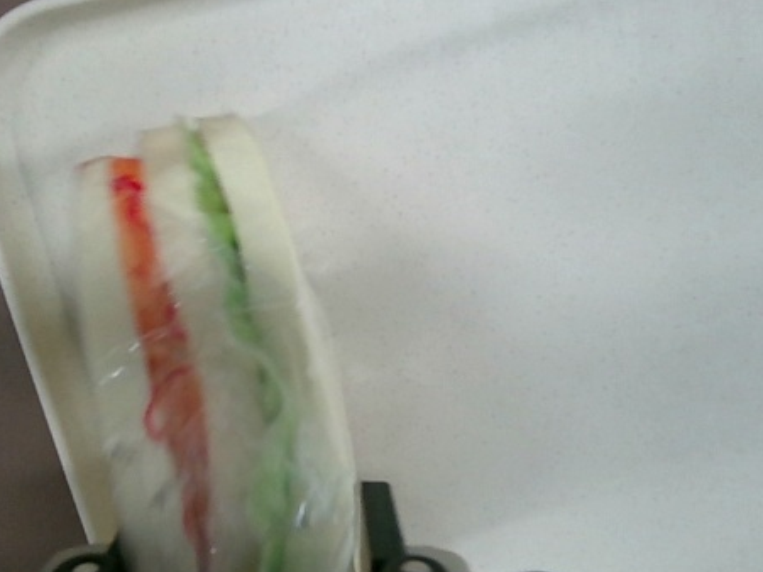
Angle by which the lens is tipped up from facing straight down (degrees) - 13 deg
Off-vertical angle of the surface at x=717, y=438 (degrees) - 90 deg
